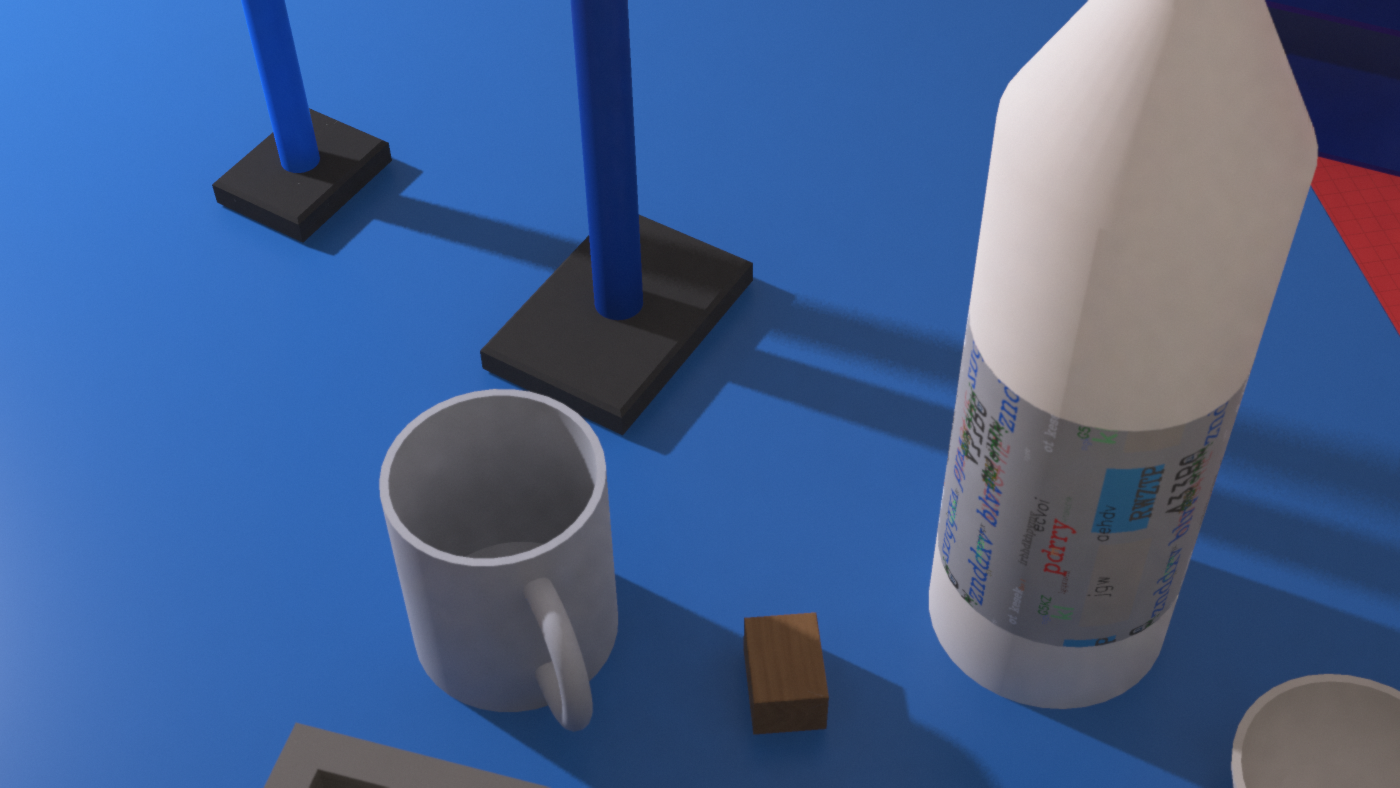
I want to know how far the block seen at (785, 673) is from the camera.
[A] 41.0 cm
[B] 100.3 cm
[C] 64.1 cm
[C] 64.1 cm
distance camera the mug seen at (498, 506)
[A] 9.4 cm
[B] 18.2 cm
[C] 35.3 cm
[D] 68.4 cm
[D] 68.4 cm
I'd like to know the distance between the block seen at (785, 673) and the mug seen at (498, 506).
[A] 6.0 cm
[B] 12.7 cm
[B] 12.7 cm
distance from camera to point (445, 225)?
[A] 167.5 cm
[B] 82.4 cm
[B] 82.4 cm
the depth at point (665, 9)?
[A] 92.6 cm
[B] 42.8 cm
[A] 92.6 cm
